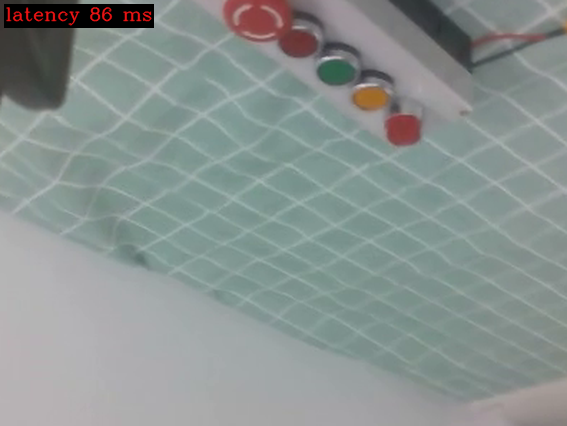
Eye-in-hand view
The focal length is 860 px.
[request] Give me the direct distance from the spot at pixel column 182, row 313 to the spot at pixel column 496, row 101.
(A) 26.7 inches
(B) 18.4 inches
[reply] B
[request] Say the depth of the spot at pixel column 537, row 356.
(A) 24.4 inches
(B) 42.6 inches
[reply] B
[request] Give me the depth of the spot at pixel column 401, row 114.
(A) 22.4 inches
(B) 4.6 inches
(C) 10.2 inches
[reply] A
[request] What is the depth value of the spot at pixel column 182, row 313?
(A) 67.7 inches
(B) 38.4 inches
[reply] B
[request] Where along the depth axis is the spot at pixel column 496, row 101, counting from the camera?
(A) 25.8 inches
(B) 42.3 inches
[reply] A
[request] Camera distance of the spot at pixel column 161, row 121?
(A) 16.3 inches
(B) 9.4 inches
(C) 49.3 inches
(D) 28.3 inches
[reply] D
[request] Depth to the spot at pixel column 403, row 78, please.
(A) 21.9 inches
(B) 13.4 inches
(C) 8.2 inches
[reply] A
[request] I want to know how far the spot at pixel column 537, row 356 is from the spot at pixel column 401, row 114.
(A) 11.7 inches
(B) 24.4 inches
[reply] B
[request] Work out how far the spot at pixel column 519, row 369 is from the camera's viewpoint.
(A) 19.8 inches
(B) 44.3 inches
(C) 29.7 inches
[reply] B
